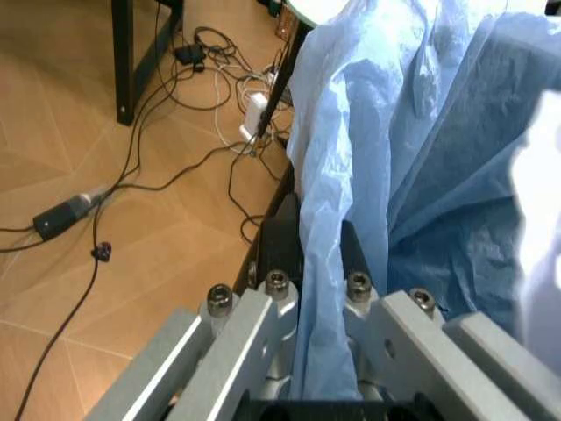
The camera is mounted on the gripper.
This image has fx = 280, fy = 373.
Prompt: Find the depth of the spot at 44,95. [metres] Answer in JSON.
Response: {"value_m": 1.074}

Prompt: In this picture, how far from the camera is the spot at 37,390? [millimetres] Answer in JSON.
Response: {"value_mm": 655}

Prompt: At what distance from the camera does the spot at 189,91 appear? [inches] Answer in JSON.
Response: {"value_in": 54.6}

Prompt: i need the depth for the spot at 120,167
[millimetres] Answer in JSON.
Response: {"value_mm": 1034}

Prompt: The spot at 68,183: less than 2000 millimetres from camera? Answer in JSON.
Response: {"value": true}

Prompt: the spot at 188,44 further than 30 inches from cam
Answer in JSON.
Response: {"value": true}

